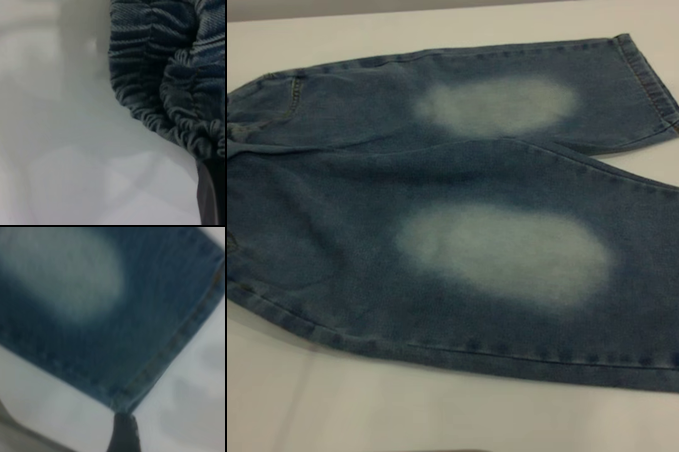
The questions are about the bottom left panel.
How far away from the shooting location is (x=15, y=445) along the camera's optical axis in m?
0.381

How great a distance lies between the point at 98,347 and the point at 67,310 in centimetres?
5.2

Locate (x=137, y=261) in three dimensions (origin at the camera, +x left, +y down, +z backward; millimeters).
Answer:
(-25, -78, -342)

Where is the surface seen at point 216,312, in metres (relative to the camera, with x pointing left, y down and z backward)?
(-0.099, -0.026, -0.334)

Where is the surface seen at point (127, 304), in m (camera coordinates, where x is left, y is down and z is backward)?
(-0.015, -0.036, -0.343)

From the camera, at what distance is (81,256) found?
13.87 inches

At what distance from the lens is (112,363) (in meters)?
0.344

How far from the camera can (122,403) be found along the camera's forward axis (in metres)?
0.344

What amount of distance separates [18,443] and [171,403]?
0.179m

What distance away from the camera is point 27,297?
362mm

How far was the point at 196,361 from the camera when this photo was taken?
1.099ft

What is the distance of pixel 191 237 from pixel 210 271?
0.123 feet

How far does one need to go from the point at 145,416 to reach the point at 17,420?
0.139 meters

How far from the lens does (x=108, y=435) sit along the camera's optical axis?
346mm

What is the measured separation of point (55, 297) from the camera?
0.357 meters

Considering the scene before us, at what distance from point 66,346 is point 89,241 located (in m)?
0.111

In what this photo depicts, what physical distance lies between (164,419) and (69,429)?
0.098 meters

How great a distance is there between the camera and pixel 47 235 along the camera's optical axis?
0.358 metres
